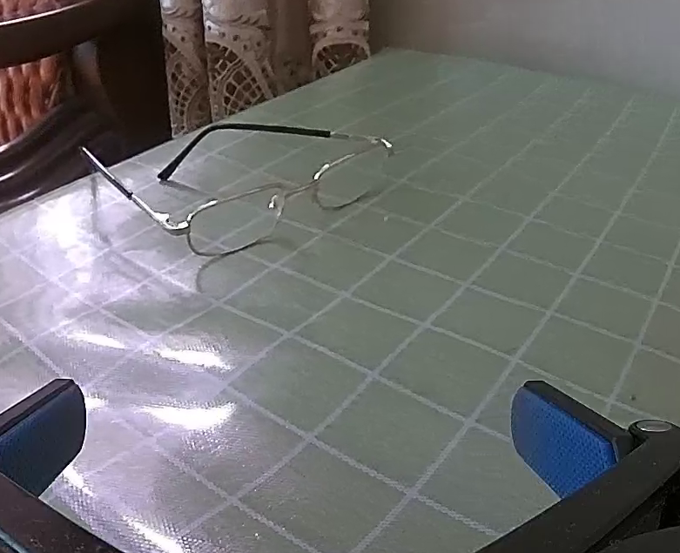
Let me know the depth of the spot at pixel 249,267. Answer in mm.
About 282 millimeters.
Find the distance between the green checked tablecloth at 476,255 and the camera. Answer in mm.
Depth: 286 millimeters.
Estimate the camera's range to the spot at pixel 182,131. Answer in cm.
Approximately 66.8 centimeters.
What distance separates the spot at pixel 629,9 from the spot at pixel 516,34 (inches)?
Roughly 4.6 inches.
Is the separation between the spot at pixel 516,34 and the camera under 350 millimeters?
nope
